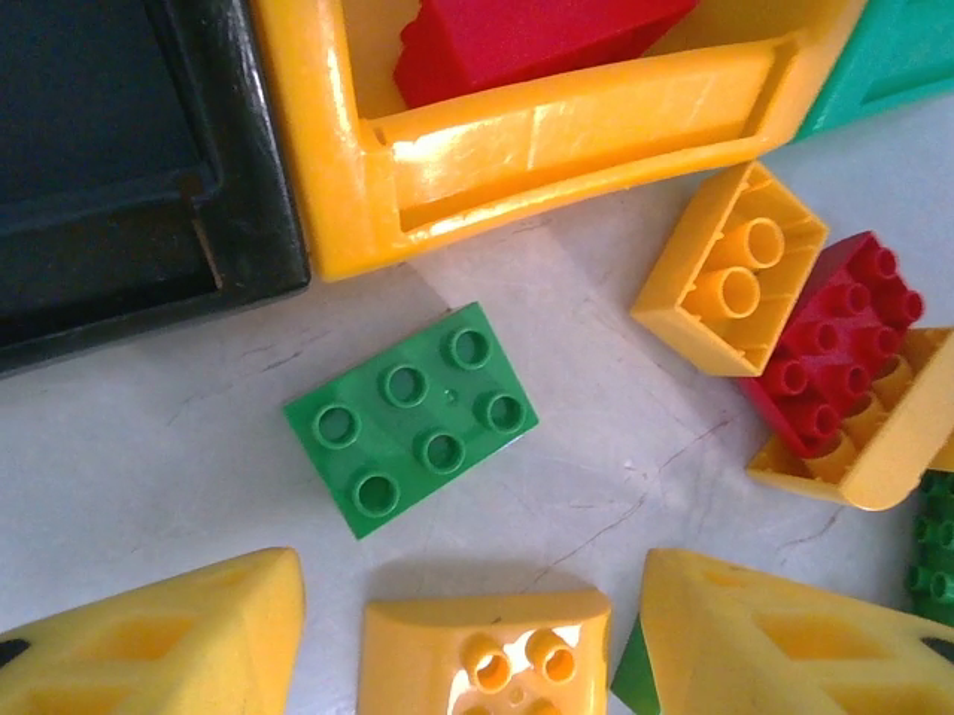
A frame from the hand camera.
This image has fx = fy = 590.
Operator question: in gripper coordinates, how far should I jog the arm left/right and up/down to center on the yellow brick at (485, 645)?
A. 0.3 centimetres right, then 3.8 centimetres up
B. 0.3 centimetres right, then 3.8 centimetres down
B.

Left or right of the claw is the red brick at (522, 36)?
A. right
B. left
A.

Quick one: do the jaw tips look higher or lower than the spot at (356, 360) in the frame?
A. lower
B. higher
A.

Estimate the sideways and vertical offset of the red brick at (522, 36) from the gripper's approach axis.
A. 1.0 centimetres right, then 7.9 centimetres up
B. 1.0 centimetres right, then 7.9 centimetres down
A.

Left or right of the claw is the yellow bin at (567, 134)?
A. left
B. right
B.

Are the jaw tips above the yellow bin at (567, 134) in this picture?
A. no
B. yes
A.

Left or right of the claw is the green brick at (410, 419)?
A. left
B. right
A.

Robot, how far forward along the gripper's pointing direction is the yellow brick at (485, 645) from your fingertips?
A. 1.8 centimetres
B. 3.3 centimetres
A.

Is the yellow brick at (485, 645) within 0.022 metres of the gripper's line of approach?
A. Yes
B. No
B.

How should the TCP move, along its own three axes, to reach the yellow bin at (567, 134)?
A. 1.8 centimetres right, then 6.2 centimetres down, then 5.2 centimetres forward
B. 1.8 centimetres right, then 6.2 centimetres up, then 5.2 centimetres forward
B.

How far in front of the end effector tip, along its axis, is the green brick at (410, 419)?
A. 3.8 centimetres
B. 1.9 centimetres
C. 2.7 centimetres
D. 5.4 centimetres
A.

